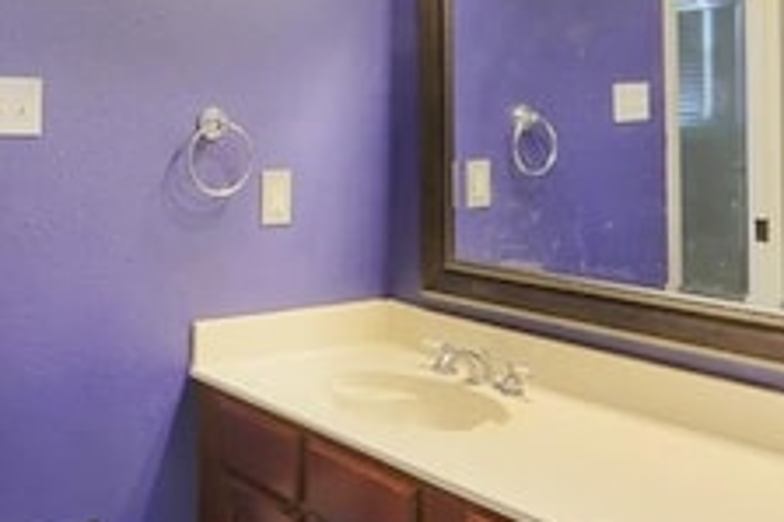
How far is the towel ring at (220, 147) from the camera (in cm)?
227.7
